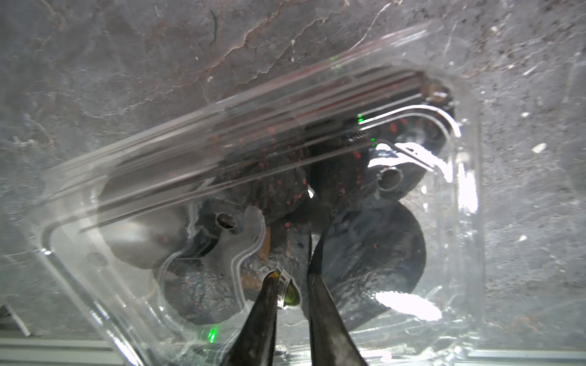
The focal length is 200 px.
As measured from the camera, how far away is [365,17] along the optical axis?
12.3 cm

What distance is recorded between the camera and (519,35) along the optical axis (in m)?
0.12

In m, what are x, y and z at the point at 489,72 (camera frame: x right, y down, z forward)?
(0.124, -0.060, 0.128)

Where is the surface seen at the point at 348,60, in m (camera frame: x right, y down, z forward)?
(0.036, -0.069, 0.132)

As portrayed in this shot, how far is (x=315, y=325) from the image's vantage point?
0.07 m

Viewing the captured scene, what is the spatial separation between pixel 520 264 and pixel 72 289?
1.418 ft

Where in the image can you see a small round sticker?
(286,290)

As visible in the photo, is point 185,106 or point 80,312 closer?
point 185,106

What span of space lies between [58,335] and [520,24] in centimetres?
51.0

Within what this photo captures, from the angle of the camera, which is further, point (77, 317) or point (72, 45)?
point (77, 317)

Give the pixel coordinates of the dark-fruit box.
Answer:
[348,240]

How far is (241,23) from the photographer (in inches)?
5.08

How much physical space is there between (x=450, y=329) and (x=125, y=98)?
13.38 inches

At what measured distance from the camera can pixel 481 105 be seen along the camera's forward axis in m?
0.13

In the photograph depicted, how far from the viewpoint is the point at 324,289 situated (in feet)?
0.27

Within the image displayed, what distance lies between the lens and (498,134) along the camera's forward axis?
13.9cm

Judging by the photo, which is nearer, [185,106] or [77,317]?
[185,106]

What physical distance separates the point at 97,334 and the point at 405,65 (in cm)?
40.3

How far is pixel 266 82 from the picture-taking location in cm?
13.9
